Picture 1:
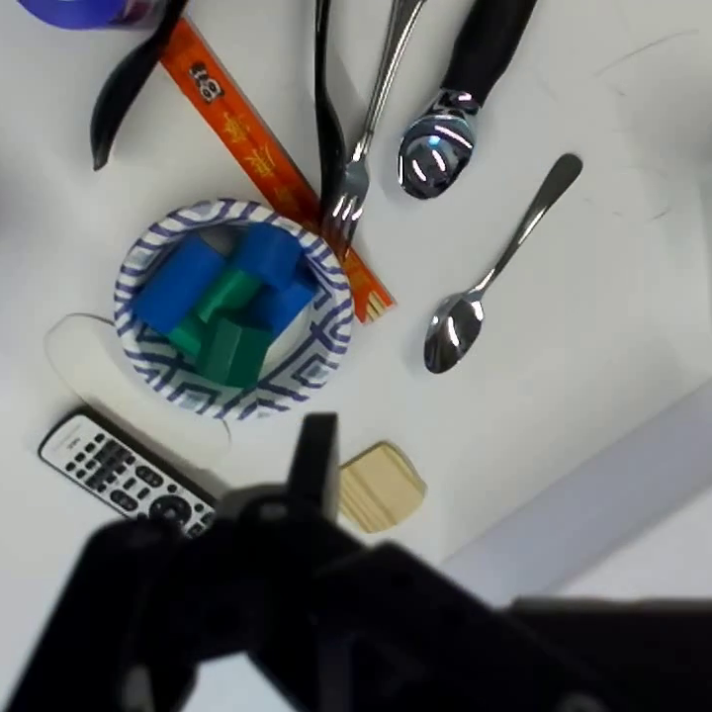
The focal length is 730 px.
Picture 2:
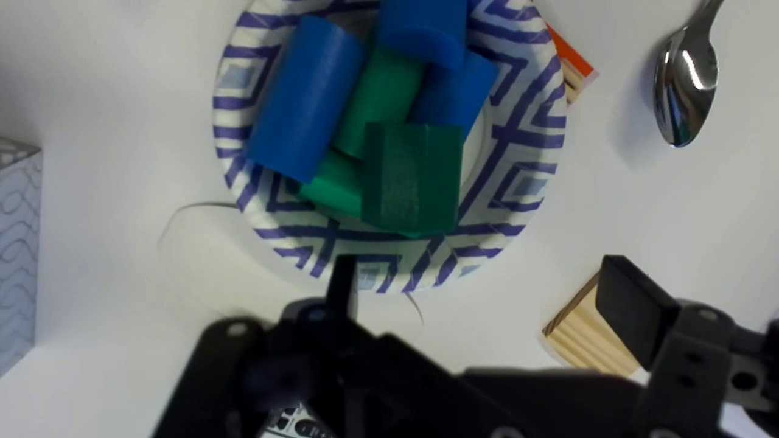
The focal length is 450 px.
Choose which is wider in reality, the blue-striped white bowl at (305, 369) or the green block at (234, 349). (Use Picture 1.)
the blue-striped white bowl
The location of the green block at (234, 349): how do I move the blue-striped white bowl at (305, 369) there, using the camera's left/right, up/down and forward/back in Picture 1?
4cm to the left, then 1cm up, then 5cm back
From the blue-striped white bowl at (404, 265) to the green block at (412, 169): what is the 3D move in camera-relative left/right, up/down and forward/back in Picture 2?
0cm to the right, then 4cm up, then 4cm back
